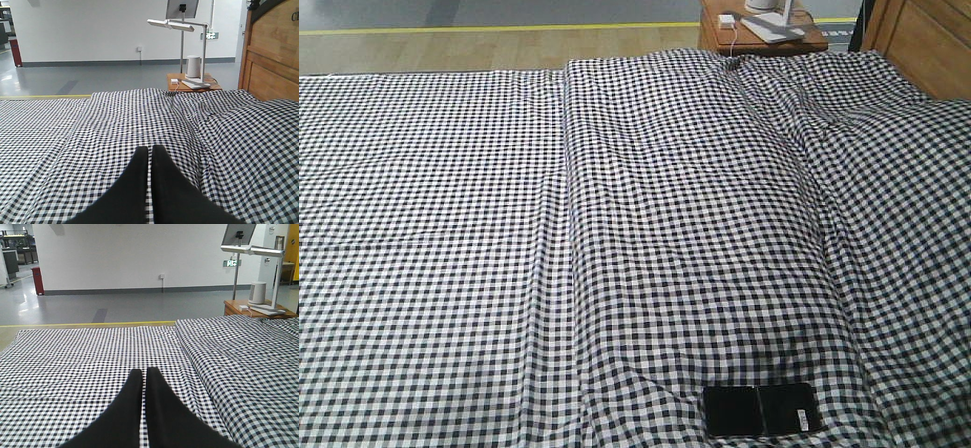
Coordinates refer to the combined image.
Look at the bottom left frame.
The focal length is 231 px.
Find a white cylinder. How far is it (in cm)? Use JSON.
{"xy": [258, 292], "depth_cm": 188.7}
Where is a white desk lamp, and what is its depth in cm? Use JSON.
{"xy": [252, 249], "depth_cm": 152.8}
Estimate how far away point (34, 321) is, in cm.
326.8
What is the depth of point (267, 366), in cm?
87.1
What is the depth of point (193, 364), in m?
1.03
